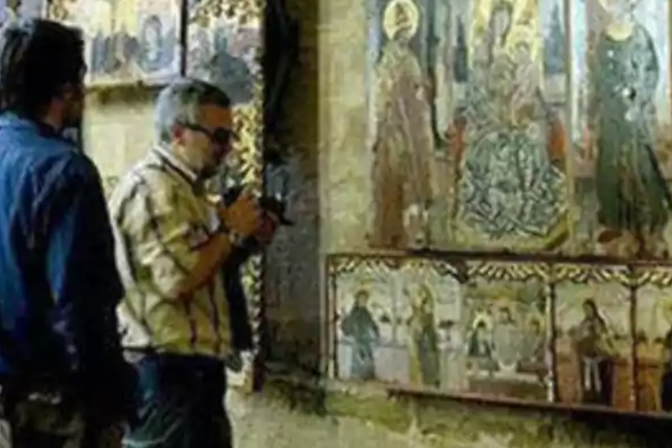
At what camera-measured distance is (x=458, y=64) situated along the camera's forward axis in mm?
4396

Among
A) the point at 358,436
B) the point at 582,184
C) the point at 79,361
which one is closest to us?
the point at 79,361

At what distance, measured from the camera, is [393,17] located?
15.1ft

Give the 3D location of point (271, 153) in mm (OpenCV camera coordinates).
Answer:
(-208, -226, 5128)

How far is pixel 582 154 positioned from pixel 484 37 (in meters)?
0.47

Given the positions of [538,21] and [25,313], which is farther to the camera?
[538,21]

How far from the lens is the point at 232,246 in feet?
11.7

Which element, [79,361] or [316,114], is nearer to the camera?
[79,361]

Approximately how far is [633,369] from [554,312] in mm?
285

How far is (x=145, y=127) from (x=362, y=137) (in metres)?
1.08

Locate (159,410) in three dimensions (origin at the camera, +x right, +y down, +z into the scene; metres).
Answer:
(-0.39, 0.41, 3.51)

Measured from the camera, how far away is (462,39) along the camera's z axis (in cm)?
439

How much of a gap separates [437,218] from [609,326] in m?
0.67

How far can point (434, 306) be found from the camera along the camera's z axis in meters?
4.49

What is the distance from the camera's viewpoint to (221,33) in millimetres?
5123

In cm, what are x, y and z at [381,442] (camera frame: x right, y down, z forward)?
(14, 67, 482)

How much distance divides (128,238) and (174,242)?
132mm

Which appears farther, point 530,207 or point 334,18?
point 334,18

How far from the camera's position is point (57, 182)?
289cm

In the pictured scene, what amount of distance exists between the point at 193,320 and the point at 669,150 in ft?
4.16

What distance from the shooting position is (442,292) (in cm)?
446

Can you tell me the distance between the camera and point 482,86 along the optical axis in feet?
14.2

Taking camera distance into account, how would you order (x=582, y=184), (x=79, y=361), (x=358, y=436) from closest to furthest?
(x=79, y=361)
(x=582, y=184)
(x=358, y=436)
